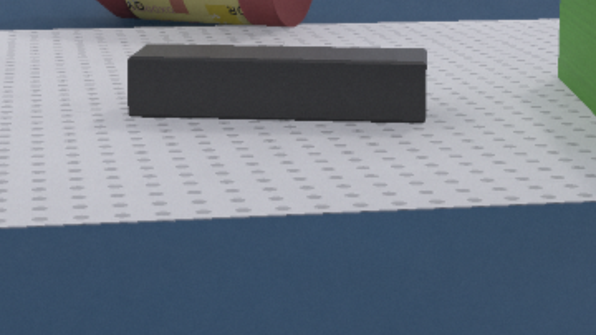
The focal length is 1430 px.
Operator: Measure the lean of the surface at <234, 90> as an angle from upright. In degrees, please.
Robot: 0
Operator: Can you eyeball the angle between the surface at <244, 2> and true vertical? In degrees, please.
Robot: 35
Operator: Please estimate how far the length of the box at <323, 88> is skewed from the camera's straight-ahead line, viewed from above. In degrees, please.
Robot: 85
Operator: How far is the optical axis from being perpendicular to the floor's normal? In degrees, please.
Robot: 13
